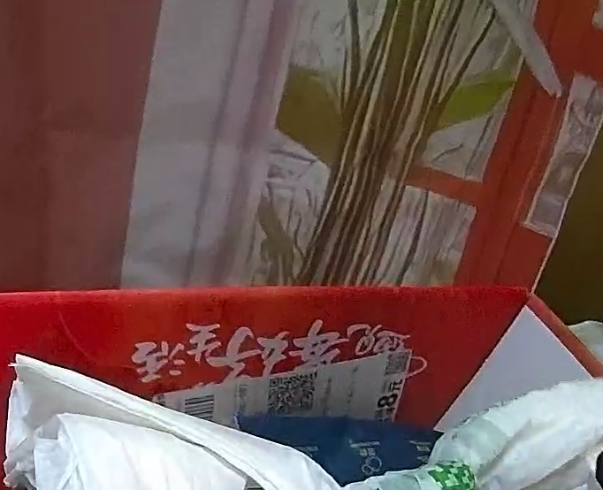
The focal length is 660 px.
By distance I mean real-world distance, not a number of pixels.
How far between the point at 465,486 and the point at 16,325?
0.169m

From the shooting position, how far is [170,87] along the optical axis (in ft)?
1.416

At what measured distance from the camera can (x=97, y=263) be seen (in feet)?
1.588

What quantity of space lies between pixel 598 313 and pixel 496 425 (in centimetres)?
60.4

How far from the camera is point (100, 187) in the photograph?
453 mm

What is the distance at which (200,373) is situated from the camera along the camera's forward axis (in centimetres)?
27.8

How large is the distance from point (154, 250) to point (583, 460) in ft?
1.208

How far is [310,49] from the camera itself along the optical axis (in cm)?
44.9

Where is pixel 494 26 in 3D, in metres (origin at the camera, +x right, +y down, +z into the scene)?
(0.155, -0.168, 0.479)

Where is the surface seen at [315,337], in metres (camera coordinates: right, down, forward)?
(0.006, 0.041, 0.296)

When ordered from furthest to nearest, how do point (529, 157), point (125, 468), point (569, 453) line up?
1. point (529, 157)
2. point (569, 453)
3. point (125, 468)

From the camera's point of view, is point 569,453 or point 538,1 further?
point 538,1

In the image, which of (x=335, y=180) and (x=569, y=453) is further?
(x=335, y=180)

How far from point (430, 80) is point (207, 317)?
0.301 metres

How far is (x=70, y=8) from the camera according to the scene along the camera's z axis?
380 millimetres

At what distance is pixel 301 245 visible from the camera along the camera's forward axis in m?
0.529

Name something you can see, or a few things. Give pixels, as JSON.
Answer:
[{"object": "green printed band", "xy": [446, 486]}]

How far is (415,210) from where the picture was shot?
538 mm
